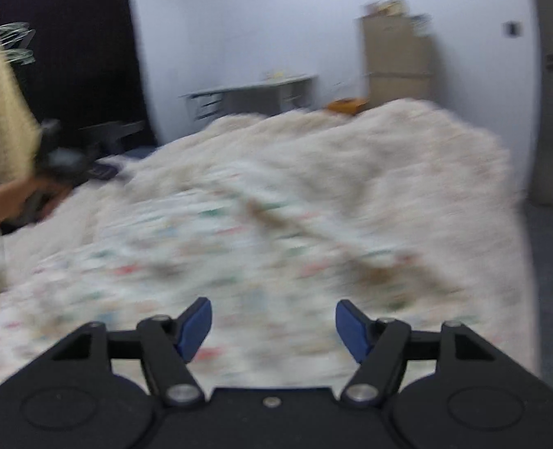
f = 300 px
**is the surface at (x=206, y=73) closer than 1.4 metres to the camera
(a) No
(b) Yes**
(a) No

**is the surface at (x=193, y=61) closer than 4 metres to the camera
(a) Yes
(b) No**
(a) Yes

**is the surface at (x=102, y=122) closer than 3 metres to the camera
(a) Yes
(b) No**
(a) Yes

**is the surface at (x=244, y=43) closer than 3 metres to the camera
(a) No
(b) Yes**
(b) Yes

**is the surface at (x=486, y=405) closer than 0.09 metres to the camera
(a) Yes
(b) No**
(a) Yes

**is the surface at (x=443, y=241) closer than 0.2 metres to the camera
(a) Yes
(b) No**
(b) No

